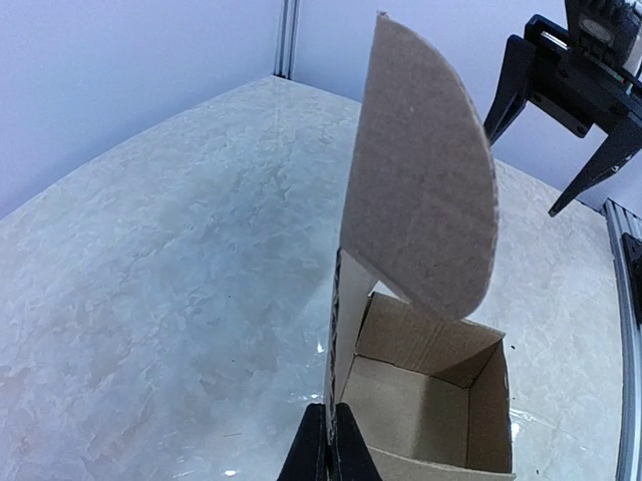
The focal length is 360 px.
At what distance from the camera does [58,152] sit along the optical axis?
372 mm

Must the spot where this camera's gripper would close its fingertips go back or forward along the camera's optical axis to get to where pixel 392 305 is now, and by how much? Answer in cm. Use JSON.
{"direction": "forward", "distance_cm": 13.7}

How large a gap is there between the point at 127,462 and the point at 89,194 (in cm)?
30.9

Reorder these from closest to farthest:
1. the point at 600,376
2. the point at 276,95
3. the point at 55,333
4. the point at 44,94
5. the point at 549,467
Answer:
the point at 549,467
the point at 55,333
the point at 600,376
the point at 44,94
the point at 276,95

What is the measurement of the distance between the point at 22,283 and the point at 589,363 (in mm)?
577

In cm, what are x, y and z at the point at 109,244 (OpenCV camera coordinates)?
(-21.3, 0.3, 31.3)

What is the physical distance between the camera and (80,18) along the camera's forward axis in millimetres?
303

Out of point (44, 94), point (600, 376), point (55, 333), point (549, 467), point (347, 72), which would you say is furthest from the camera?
point (347, 72)

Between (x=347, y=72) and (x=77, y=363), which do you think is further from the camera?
(x=347, y=72)

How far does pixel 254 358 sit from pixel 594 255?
1.532ft

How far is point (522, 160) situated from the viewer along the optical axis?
0.586 m

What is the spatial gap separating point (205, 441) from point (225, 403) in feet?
0.106

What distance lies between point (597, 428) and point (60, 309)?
502mm

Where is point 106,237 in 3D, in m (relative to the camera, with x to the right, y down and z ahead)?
(-0.221, -0.003, 0.318)

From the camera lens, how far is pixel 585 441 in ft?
0.713

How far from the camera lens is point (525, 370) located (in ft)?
0.884

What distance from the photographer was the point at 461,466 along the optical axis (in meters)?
0.197

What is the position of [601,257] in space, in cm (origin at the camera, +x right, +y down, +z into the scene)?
(40.2, 2.3, 40.0)

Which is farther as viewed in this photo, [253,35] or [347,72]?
[347,72]

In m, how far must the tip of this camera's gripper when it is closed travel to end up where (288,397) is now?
0.158

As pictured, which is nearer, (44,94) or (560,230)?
(44,94)

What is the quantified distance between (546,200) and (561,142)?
15.1 cm

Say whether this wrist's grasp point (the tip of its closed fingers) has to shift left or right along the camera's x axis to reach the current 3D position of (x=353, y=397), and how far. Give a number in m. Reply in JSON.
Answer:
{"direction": "right", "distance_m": 0.021}

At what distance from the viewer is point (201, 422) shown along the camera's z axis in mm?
214

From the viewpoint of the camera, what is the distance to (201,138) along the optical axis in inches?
18.36

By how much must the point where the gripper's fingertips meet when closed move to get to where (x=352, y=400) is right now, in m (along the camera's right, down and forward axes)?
(0.020, 0.061, 0.138)

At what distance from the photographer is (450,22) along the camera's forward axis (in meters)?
0.511
